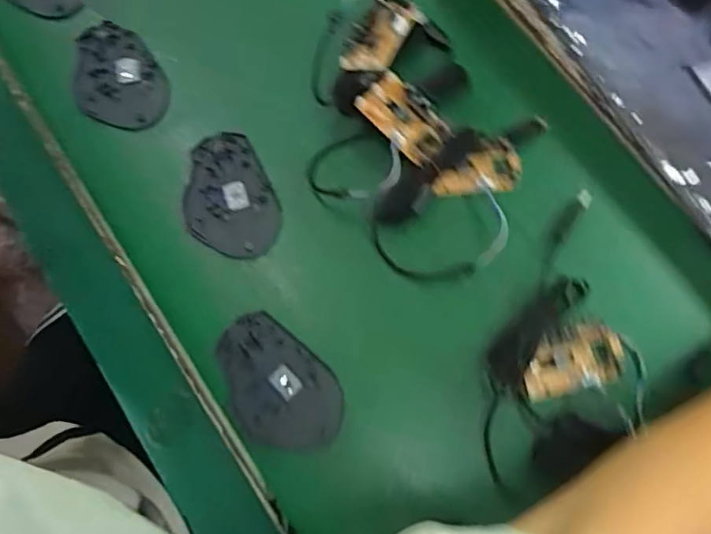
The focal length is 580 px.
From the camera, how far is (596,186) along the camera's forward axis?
482mm

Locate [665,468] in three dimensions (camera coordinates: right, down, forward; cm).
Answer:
(17.2, 11.2, 32.0)

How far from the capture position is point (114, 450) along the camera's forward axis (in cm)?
58.4

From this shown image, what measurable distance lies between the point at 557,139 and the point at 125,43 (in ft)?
1.292

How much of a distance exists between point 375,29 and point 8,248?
1.045 metres

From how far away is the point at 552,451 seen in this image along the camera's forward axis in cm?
42.3

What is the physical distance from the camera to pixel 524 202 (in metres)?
0.482

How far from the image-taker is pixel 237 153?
0.491 metres

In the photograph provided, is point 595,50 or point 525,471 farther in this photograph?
point 595,50

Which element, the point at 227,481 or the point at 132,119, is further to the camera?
the point at 132,119

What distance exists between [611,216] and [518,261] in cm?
8.4

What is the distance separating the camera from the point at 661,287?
1.504 feet

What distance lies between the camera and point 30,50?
1.715 ft

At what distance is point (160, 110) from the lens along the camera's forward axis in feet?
1.645

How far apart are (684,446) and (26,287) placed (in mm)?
1236

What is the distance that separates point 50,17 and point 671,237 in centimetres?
58.2

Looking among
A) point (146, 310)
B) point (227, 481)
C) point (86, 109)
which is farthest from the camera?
point (86, 109)

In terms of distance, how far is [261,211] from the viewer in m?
0.476

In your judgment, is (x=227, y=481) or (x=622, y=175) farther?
(x=622, y=175)

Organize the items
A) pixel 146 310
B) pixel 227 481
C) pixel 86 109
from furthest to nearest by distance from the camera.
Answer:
pixel 86 109 > pixel 146 310 > pixel 227 481

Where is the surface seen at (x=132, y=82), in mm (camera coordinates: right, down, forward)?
(-196, -162, 506)

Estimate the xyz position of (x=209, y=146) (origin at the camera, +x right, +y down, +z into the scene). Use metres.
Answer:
(-0.125, -0.103, 0.492)

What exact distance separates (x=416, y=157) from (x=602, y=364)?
216mm
